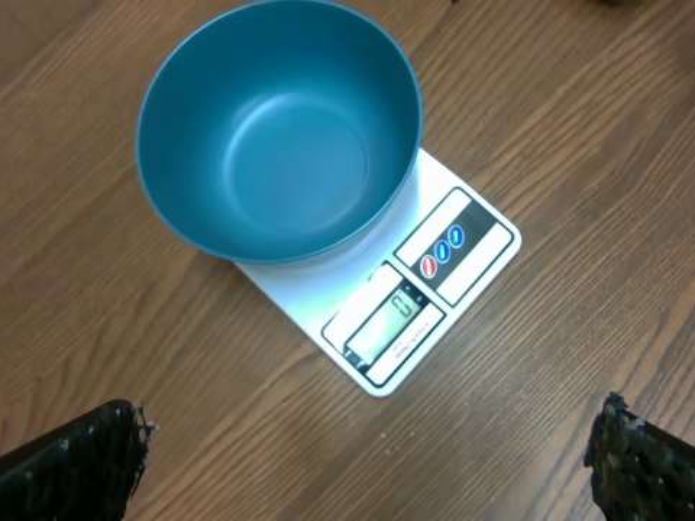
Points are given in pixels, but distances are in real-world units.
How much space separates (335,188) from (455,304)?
0.11m

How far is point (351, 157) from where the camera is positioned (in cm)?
32.3

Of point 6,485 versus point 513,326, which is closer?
point 6,485

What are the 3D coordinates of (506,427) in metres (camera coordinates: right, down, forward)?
(0.104, 0.110, 0.304)

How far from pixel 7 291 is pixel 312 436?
26.8 centimetres

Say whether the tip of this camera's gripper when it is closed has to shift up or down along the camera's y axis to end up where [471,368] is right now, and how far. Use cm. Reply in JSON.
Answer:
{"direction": "down", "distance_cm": 4.0}

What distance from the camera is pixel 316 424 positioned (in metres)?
0.32

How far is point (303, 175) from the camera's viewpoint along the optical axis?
1.067 feet

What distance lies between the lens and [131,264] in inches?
14.65

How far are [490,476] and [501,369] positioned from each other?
69mm

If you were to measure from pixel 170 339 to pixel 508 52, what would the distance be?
1.133 ft

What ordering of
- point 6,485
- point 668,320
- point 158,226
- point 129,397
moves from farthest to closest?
point 158,226
point 129,397
point 668,320
point 6,485

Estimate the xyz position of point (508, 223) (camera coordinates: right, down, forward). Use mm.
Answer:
(112, -26, 322)

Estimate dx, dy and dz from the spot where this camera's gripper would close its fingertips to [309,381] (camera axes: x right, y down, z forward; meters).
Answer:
(-0.030, 0.050, 0.234)

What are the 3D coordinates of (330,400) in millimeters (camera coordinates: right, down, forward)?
(-11, 96, 324)

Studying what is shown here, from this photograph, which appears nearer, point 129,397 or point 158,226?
point 129,397

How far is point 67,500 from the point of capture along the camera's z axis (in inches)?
3.07

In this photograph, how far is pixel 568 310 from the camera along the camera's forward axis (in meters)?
0.32

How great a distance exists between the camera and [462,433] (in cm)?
30.7

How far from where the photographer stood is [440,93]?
37.2 centimetres

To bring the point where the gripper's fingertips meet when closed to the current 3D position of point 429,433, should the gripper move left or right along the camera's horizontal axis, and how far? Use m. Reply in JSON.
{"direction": "right", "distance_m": 0.051}

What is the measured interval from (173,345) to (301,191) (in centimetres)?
14.8

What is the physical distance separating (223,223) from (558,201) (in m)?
0.24

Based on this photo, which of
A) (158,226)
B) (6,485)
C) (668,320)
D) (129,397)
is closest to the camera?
(6,485)

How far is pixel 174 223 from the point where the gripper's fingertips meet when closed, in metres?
0.20

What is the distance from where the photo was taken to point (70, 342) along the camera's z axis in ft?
1.19
